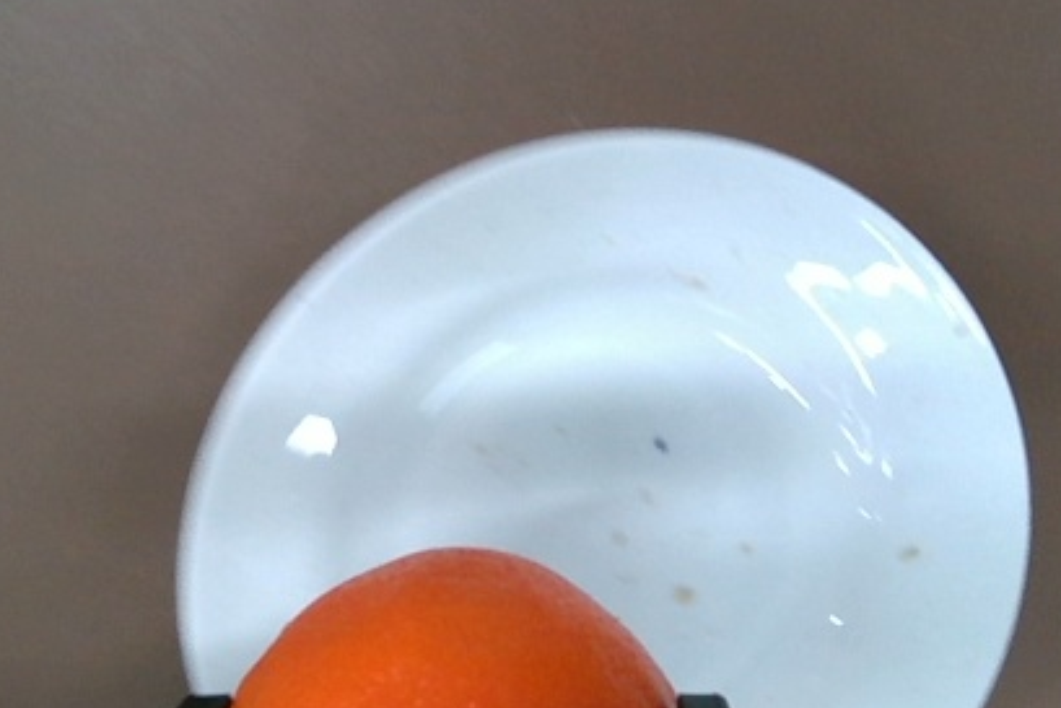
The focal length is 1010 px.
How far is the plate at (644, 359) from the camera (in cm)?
27.2
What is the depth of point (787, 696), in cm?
28.2
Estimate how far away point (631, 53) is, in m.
0.272
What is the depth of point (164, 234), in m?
0.257
